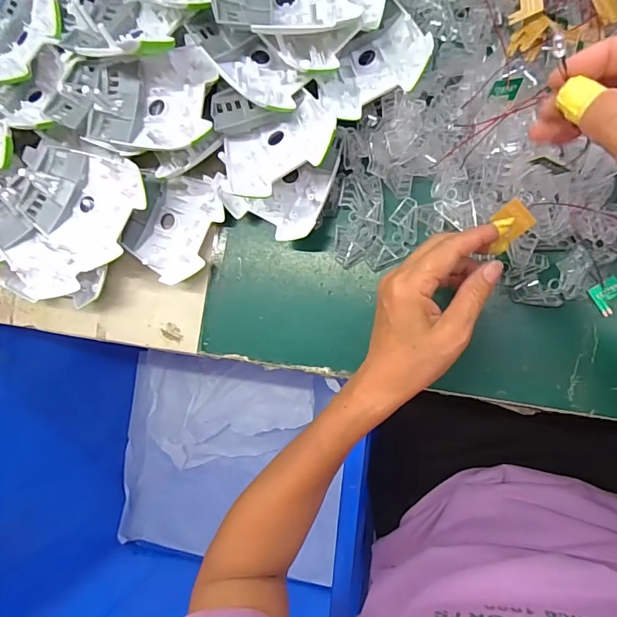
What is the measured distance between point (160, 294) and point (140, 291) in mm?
21

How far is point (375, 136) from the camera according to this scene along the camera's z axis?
35.4 centimetres

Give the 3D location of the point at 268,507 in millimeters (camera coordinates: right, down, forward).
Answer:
(-29, 152, 332)

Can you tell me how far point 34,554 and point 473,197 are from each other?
2.545ft

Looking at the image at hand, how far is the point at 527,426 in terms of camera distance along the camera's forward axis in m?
0.527

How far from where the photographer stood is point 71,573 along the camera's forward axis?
2.408ft

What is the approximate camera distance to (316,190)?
375 mm

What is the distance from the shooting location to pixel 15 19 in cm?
44.7

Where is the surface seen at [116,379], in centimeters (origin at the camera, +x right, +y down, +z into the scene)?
(-33.8, 12.5, 79.5)

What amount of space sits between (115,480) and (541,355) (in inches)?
30.19

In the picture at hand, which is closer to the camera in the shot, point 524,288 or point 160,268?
point 524,288

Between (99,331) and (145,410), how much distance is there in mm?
430

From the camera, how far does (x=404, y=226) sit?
1.199 feet

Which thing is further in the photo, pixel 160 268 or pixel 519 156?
pixel 160 268

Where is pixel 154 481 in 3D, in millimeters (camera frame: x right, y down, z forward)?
(-292, 333, 855)

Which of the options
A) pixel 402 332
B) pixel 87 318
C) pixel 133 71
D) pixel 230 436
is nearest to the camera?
pixel 402 332

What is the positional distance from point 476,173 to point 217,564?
0.371 m

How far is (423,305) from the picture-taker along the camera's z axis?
10.79 inches

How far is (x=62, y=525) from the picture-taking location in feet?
2.342

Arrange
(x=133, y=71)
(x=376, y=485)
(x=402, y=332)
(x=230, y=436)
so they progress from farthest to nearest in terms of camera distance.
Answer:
(x=230, y=436)
(x=376, y=485)
(x=133, y=71)
(x=402, y=332)

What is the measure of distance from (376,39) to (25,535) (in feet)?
2.537

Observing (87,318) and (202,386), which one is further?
(202,386)

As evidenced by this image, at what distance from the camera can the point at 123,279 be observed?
0.441 m
